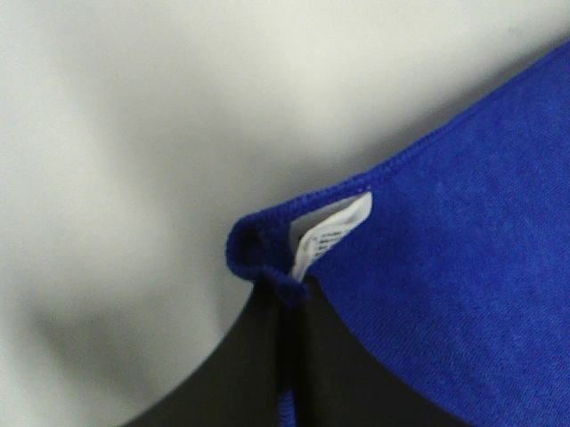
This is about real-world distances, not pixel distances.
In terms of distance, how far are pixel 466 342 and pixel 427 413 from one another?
0.113 metres

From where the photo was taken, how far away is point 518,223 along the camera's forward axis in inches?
6.87

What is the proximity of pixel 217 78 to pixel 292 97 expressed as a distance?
0.031m

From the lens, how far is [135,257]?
16.7 centimetres

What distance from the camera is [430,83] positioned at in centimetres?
19.5

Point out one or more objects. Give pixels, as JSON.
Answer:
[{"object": "pinched blue hem", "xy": [259, 253]}, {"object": "small white tag", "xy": [325, 238]}]

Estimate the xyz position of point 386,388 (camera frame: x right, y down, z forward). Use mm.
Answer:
(16, 30, 69)

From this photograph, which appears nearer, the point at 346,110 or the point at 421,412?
the point at 421,412

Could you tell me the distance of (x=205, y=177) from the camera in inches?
6.84

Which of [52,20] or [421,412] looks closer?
[421,412]

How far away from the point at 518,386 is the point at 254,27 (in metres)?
0.170

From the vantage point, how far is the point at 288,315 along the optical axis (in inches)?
4.28

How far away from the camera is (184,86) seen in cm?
17.5

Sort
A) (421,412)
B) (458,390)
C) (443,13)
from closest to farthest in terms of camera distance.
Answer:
(421,412)
(458,390)
(443,13)

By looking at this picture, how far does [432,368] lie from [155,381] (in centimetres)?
10.2

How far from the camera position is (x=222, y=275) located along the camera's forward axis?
17.3 centimetres

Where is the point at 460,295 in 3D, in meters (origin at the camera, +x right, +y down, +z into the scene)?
(0.066, 0.038, 0.165)

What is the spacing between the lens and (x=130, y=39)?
0.172 meters
